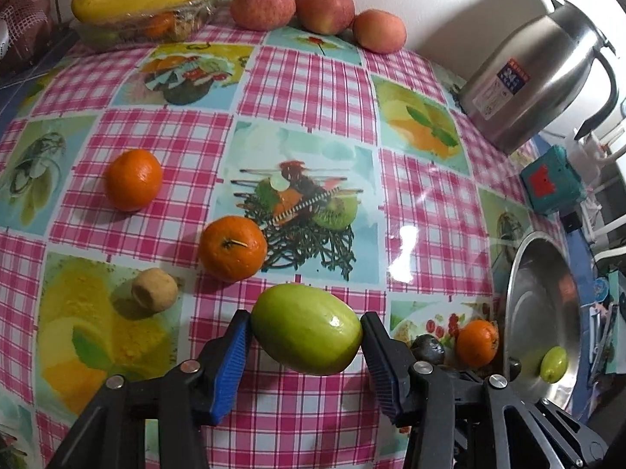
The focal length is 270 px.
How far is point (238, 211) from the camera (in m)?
0.168
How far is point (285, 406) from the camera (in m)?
0.137
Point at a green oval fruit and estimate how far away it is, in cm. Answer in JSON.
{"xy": [304, 326], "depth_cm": 10.1}
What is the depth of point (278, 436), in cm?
12.9
